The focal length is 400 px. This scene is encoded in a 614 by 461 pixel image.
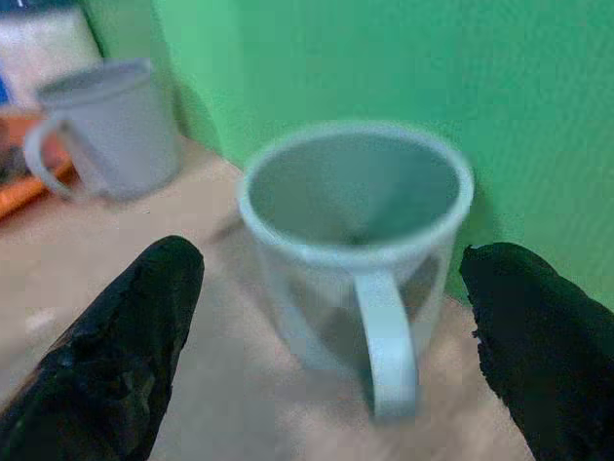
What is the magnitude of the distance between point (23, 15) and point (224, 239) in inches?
13.68

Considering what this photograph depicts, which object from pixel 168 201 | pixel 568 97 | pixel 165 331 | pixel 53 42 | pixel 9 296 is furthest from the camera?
pixel 53 42

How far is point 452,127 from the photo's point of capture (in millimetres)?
155

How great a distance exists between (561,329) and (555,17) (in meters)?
0.094

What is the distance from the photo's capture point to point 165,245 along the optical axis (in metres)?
0.093

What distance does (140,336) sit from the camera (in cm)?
7.0

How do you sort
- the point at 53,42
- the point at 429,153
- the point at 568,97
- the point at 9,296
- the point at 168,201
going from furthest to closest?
the point at 53,42, the point at 168,201, the point at 9,296, the point at 429,153, the point at 568,97

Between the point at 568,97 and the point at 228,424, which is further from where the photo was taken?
the point at 228,424

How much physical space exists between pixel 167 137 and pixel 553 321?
0.290 meters

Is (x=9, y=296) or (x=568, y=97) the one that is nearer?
(x=568, y=97)

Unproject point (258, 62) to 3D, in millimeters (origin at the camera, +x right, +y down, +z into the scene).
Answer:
(-29, -100, 234)

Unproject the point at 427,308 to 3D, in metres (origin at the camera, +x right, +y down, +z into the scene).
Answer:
(0.050, 0.033, 0.166)

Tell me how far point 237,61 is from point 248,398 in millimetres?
198

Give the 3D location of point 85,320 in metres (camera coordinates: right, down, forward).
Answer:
(-0.037, 0.015, 0.066)

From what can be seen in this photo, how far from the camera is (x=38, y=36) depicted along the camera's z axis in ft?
1.323

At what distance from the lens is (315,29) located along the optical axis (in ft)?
0.611

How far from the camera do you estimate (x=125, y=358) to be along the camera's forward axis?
0.213 ft

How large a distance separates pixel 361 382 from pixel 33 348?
0.175 meters

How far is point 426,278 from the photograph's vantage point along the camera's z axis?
14.8 centimetres

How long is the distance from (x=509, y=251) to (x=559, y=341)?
0.024 meters

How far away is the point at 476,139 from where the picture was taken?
0.151 m

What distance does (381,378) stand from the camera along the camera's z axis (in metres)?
0.124
